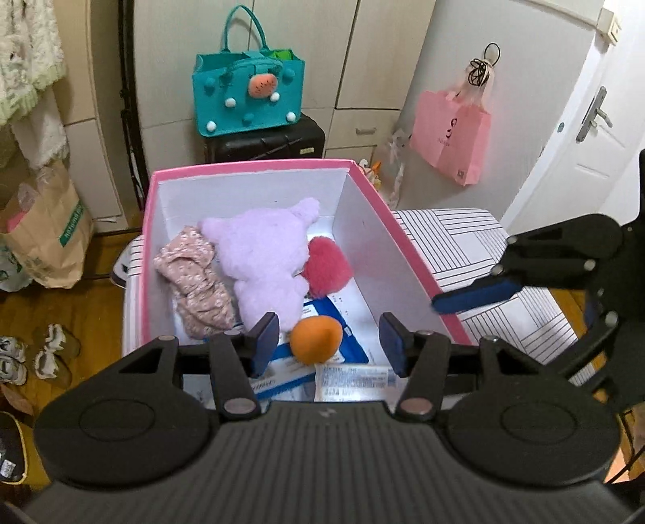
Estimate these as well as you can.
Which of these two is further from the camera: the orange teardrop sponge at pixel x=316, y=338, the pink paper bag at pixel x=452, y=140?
the pink paper bag
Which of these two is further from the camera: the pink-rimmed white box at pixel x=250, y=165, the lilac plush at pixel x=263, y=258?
the pink-rimmed white box
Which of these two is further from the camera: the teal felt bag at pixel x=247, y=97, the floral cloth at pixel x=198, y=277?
the teal felt bag
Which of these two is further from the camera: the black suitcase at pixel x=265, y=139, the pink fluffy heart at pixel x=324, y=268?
the black suitcase
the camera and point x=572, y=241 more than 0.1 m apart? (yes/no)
yes
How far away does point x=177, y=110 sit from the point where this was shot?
30.6 in
